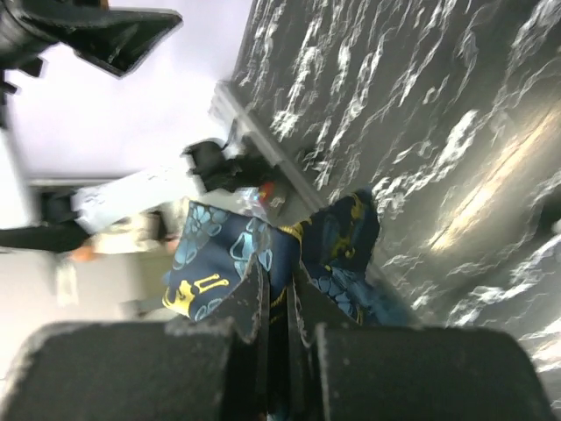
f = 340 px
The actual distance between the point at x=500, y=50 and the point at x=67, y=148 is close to eight hundred forty-one millimetres.
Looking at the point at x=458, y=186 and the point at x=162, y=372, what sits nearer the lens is the point at x=162, y=372.
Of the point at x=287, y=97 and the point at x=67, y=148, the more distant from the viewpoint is the point at x=67, y=148.
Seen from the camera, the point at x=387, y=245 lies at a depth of four hundred forty-four millimetres.
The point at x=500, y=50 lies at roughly three hundred sixteen millimetres from the camera.
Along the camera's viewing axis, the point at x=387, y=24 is four hundred eighteen millimetres out.
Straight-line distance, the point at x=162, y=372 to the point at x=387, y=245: four hundred thirty-seven millimetres.
